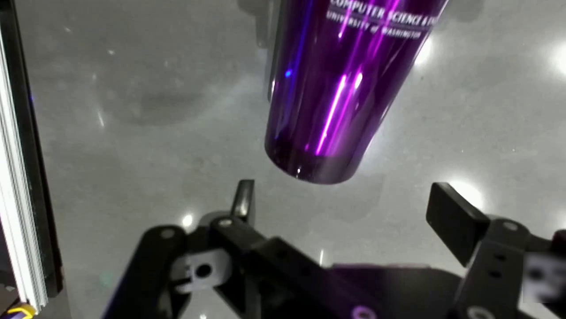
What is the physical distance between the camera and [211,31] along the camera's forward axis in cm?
23.2

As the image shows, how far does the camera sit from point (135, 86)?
26.1 centimetres

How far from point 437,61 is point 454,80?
2.0 centimetres

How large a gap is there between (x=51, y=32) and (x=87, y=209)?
178 mm

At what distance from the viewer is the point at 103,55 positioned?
9.90 inches

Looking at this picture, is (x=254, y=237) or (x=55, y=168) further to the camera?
(x=55, y=168)

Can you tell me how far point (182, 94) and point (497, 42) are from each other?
228mm

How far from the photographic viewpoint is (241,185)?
14.6cm

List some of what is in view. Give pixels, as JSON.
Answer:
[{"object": "flask", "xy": [341, 97]}]

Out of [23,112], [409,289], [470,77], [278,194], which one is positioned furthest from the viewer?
[23,112]

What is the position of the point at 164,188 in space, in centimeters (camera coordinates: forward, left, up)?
(31.4, 11.6, -2.8)

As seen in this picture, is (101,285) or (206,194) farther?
(101,285)

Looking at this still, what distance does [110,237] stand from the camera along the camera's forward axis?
359 mm

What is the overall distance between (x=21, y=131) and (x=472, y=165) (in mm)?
498

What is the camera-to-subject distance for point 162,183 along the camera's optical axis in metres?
0.310

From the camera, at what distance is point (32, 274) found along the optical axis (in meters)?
0.510

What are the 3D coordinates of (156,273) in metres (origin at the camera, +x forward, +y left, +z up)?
(0.088, 0.035, -0.031)

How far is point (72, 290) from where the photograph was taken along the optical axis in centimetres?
41.8
